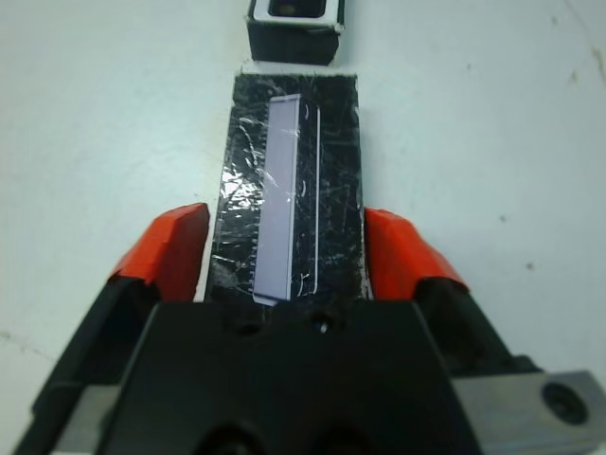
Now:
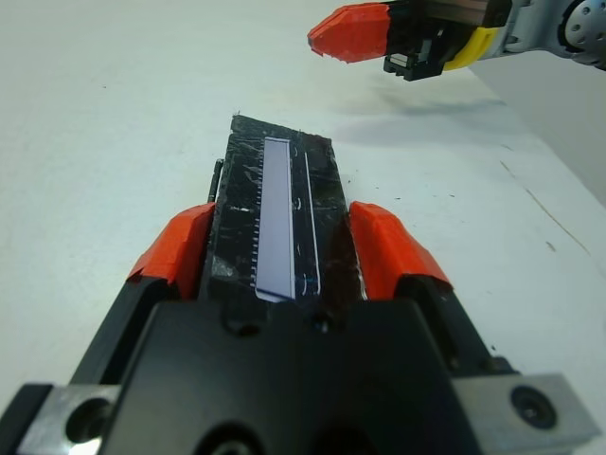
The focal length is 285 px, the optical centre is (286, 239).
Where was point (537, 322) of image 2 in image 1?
[509, 75]
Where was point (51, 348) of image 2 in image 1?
[169, 52]
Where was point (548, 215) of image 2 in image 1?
[564, 15]
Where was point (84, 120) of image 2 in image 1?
out of view
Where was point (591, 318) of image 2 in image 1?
[560, 81]
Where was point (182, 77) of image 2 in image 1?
out of view
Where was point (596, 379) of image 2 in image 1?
[541, 113]
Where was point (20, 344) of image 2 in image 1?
[151, 49]
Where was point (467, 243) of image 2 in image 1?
[477, 21]
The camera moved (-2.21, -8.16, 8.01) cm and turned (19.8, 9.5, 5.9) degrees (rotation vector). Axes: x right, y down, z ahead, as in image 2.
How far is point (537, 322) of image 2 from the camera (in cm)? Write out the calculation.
Same point in image 1: (509, 75)
Lens distortion: small
Without the rotation = (509, 75) rotated by (-19.8, -9.5, -5.9) degrees = (411, 182)
Parallax in y = 182 − 322 = -140 px
Pixels from centre = 182 − 239 = -57 px
Depth = (focal length × move down − pixels from centre × move ahead) ÷ parallax = (285 × (-8.16) − (-57) × 8.01) ÷ (-140) = (-2325.6 − (-456.57)) ÷ (-140) = -1869.03 ÷ (-140) = 13.4 cm
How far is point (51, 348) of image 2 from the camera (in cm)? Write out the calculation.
Same point in image 1: (169, 52)
Lens distortion: small
Without the rotation = (169, 52) rotated by (-19.8, -9.5, -5.9) degrees = (118, 175)
Parallax in y = 175 − 348 = -173 px
Pixels from centre = 175 − 239 = -64 px
Depth = (focal length × move down − pixels from centre × move ahead) ÷ parallax = (285 × (-8.16) − (-64) × 8.01) ÷ (-173) = (-2325.6 − (-512.64)) ÷ (-173) = -1812.96 ÷ (-173) = 10.5 cm
